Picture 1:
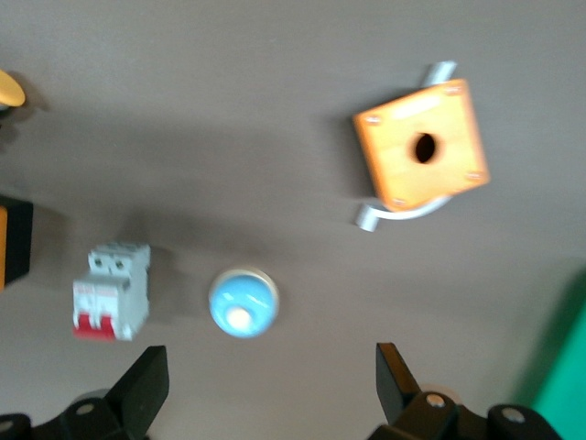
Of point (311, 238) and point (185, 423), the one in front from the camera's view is point (311, 238).
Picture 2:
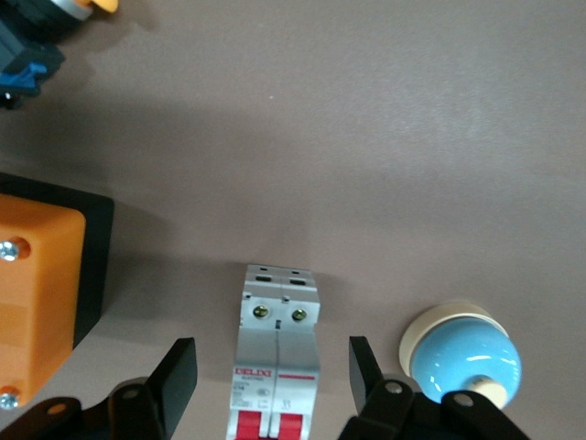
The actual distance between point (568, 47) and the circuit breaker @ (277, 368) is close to 0.205 m.
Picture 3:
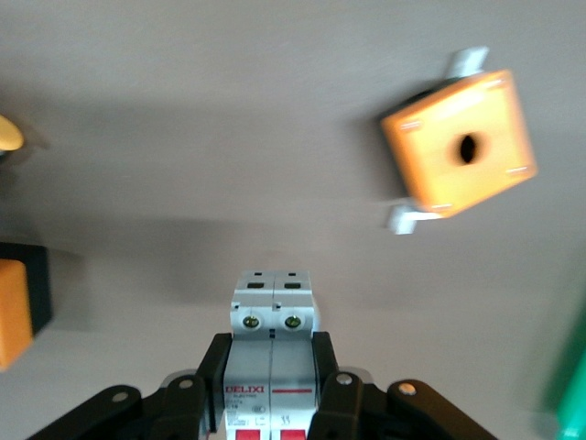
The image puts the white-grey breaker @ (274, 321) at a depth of 0.153 m.
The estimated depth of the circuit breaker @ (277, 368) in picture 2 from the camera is 0.138 m.
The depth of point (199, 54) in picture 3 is 0.262 m.
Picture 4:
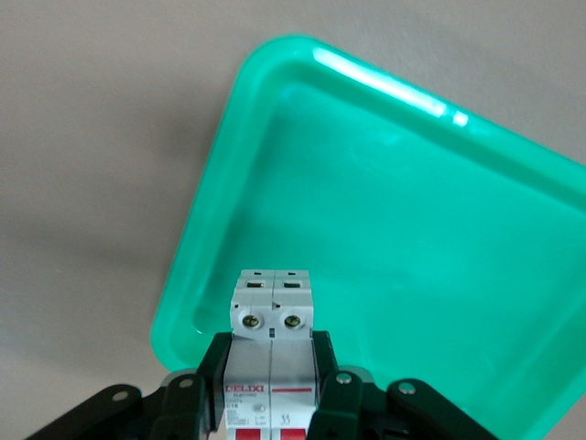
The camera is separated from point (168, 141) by 0.246 m.
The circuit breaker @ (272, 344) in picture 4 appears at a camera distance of 0.148 m.
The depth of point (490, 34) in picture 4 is 0.219 m.
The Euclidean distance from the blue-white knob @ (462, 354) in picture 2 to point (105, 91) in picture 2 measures 0.222 m.
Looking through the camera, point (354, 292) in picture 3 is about 0.334 m away.
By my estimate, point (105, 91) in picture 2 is 0.169 m from the camera.
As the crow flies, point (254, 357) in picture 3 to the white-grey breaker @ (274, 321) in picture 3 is 0.017 m.
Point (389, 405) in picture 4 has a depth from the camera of 0.107 m.
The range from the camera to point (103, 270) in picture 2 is 0.187 m.
